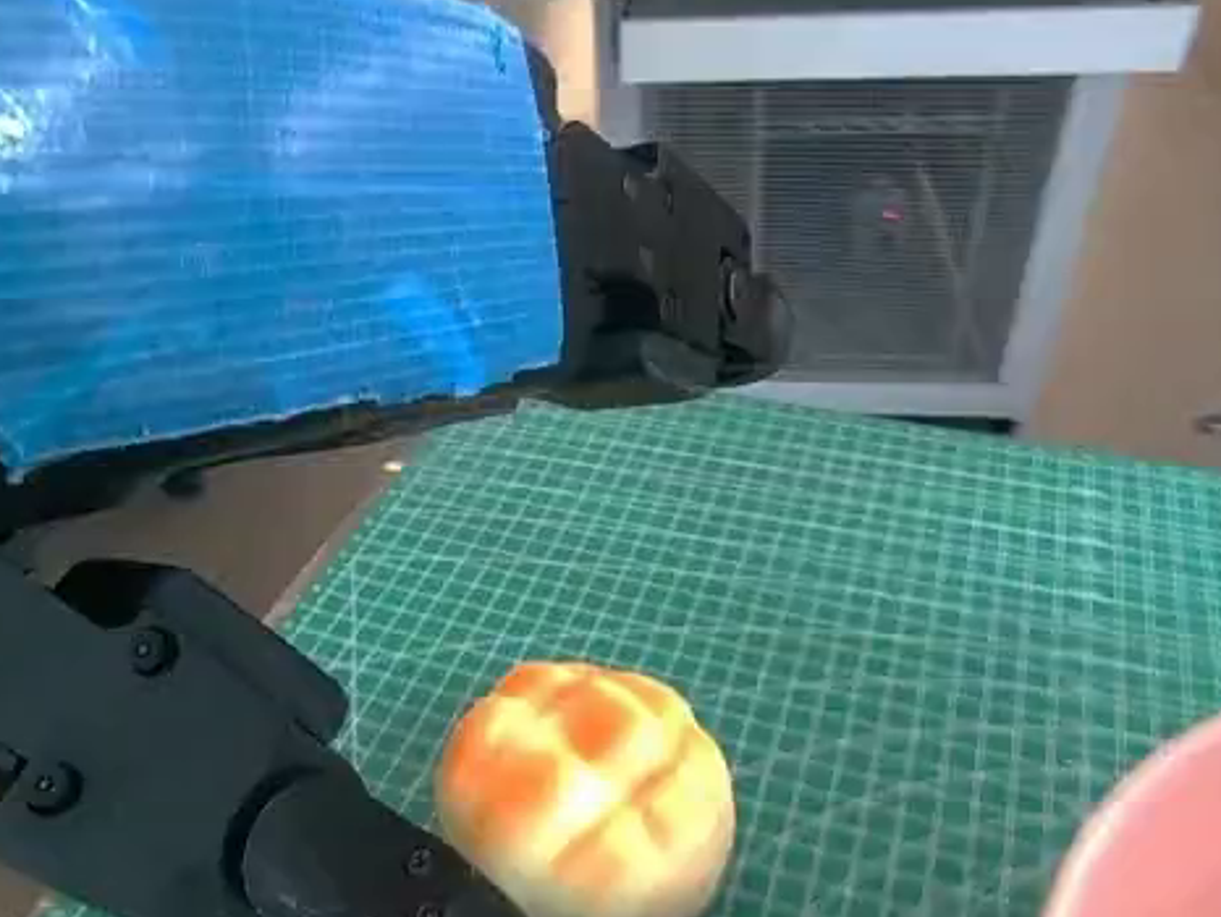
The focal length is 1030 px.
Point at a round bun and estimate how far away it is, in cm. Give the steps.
Position in the image: (585, 800)
Opposite edges: (484, 694), (709, 906)
Span in pixels = √((709 − 484)² + (906 − 694)²) = 309 px
True span ≈ 7.7 cm
Distance from the camera = focal length × true span / span in pixels = 1030 × 7.7 / 309 = 25.7 cm
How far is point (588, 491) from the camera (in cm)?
40.3
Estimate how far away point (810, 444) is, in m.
0.420
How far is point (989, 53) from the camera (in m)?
0.992
